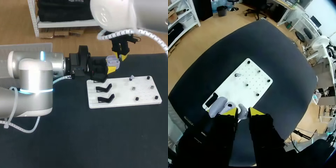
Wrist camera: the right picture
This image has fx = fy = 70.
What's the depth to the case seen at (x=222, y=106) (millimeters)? The depth is 124 mm.
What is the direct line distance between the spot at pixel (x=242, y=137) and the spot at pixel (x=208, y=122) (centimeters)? Approximately 17 cm.
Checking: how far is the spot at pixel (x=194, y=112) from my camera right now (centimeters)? Close to 24 cm.
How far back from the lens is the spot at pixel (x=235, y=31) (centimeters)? Depth: 34 cm.
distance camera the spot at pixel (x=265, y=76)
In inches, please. Its depth is about 13 in.
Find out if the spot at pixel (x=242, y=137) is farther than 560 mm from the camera nope
